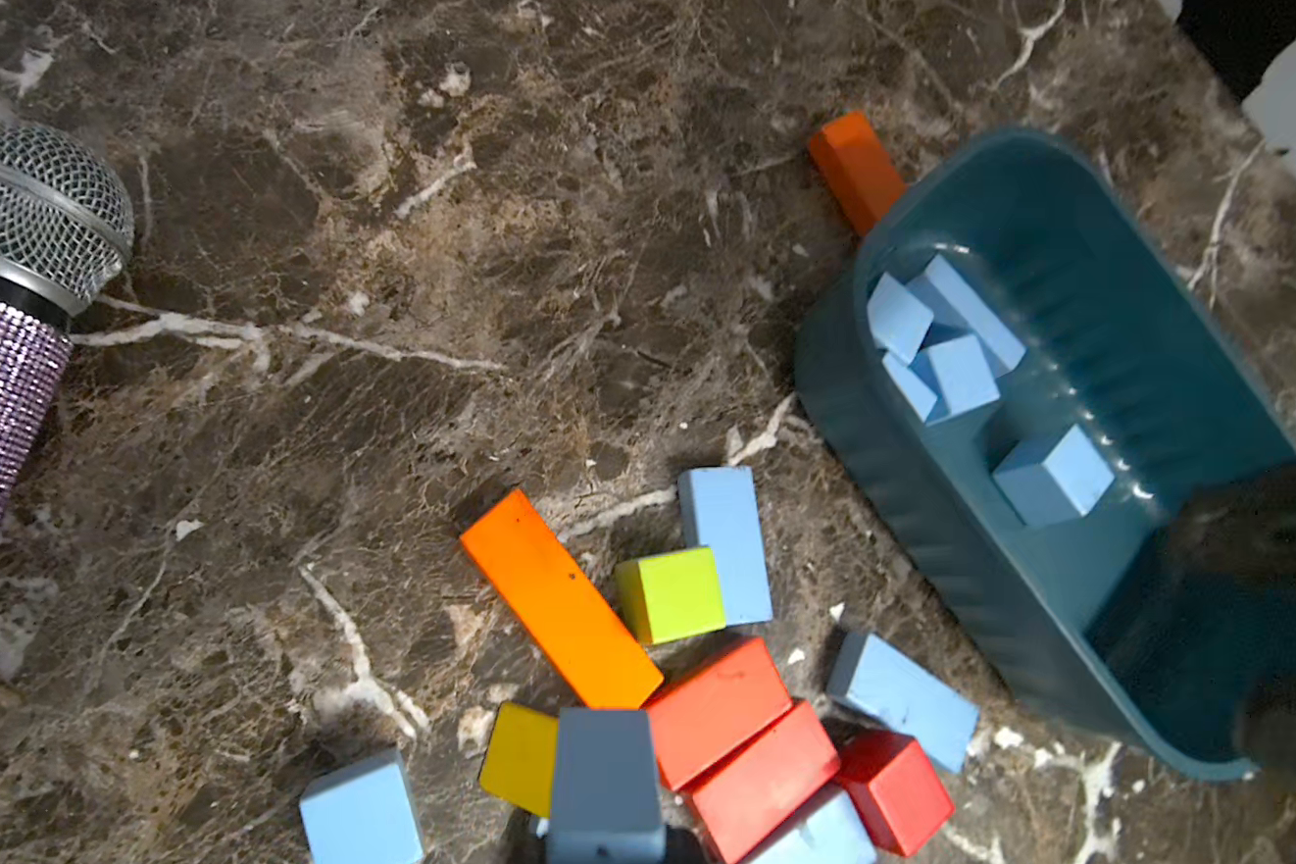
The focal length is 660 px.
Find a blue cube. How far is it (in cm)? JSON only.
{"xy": [884, 685], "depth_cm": 27.2}
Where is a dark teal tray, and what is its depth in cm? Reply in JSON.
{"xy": [1132, 647], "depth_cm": 31.8}
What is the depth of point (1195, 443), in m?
0.32
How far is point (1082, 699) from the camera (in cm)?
25.5
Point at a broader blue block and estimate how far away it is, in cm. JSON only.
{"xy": [715, 492], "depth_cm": 26.8}
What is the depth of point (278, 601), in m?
0.23
